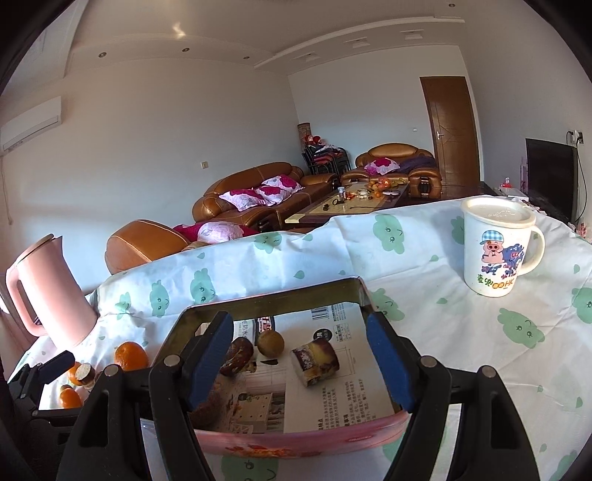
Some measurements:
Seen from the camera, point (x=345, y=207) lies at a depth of 1.73 m.
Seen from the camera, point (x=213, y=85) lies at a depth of 2.46 m.
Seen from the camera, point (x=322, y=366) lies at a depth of 0.16 m.
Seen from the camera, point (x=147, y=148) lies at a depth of 1.92 m.
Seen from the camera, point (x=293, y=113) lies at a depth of 4.04 m.
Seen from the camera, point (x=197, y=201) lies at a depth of 2.57 m.
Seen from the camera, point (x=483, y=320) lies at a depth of 0.17 m.
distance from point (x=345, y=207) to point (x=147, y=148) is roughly 2.22 m
